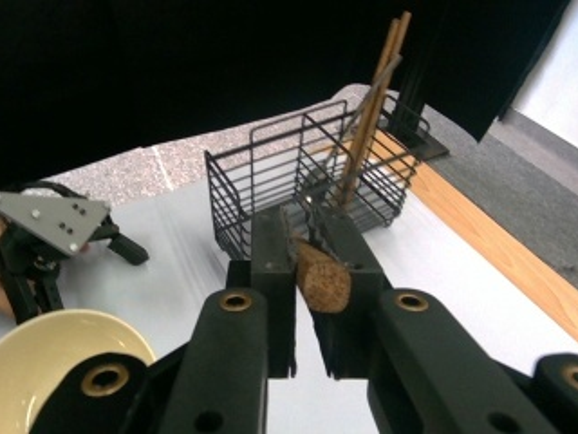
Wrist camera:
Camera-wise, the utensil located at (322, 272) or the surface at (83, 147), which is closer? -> The utensil located at (322, 272).
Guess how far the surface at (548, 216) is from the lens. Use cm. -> 146.2 cm.
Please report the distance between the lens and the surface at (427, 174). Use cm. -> 58.7 cm.
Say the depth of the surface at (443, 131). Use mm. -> 1782 mm.
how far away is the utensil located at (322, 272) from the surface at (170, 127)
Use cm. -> 125.8 cm.
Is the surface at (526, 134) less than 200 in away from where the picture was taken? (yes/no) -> Yes.
